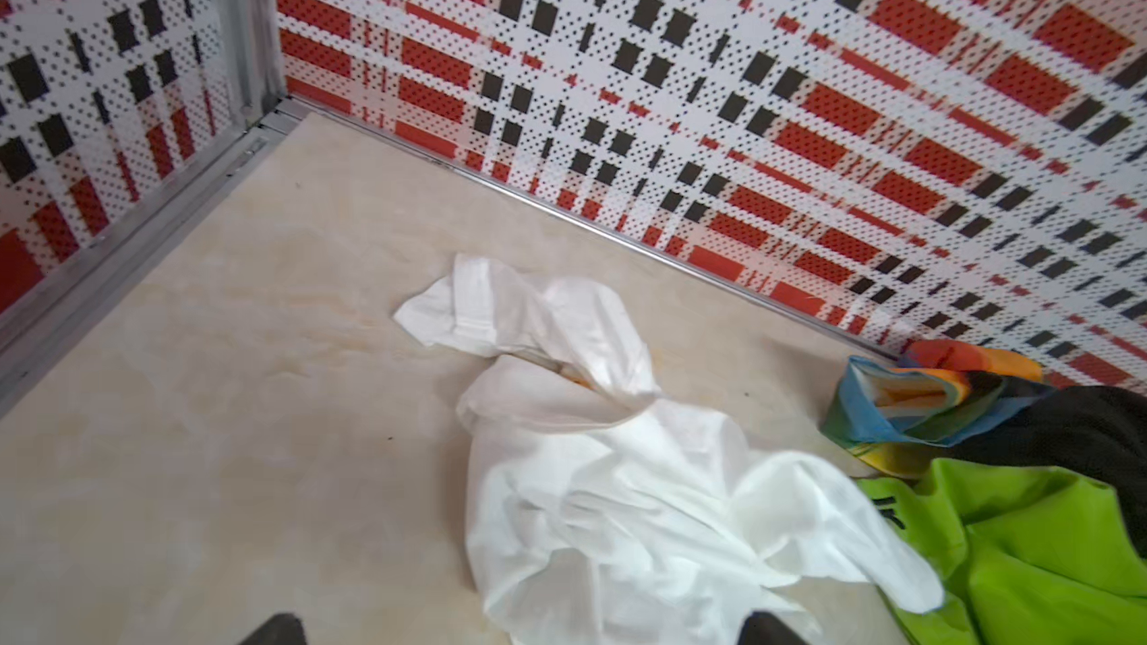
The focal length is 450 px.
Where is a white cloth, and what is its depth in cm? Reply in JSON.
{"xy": [640, 530], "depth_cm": 24.5}
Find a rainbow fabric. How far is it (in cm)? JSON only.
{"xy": [905, 410], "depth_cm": 37.4}
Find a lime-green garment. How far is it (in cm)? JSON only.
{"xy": [1040, 640], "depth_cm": 30.1}
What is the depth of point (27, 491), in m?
0.222
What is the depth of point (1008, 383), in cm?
41.6
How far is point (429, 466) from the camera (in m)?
0.293
